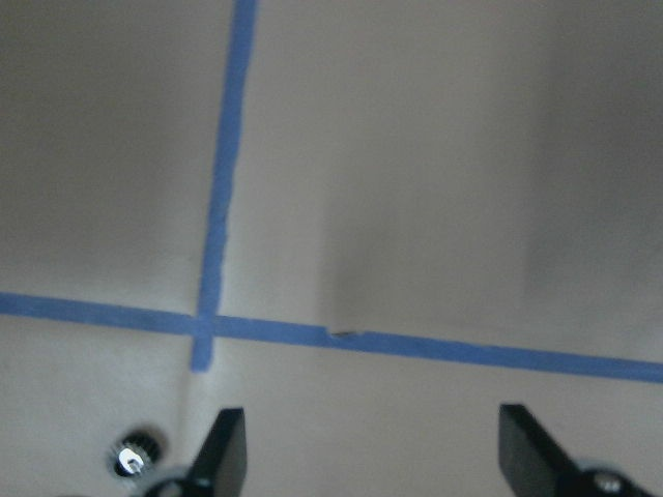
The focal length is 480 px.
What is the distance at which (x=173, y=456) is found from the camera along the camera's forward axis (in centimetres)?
22.7

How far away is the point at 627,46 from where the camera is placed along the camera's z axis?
212 mm

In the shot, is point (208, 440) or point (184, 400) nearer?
point (208, 440)

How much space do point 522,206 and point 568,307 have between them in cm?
5.3

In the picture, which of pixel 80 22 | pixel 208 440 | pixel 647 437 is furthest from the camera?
pixel 647 437

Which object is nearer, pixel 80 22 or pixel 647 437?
pixel 80 22

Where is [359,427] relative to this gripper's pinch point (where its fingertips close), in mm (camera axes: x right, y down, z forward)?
(1, 27, 69)

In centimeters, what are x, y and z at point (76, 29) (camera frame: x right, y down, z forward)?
(-10.8, -9.2, 20.2)

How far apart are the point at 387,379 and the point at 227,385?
0.246 feet

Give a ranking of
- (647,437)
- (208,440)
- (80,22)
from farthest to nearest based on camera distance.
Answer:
(647,437), (80,22), (208,440)

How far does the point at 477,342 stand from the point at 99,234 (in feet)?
0.59

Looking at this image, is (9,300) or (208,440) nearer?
(208,440)

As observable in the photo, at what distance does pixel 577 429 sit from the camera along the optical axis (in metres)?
0.23

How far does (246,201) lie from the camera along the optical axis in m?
0.21

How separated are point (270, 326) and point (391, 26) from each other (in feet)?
0.47

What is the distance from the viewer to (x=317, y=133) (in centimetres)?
21.1

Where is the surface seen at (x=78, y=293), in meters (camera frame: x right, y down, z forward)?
(-0.114, 0.020, 0.216)

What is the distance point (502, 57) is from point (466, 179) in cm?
5.5

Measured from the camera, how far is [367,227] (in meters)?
0.22

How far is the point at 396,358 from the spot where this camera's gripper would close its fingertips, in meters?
0.07

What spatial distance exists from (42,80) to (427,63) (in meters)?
0.17

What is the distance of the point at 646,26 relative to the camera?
212 millimetres

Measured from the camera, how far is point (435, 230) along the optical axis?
219mm

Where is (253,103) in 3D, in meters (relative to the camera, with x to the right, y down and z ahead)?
(-0.035, -0.063, 0.209)

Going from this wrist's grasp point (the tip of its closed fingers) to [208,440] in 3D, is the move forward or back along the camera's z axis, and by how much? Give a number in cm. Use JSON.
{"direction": "back", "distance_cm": 3.3}

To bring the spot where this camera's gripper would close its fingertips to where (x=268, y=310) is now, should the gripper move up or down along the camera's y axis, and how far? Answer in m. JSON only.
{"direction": "up", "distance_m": 0.029}

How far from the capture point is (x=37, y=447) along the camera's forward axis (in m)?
0.22
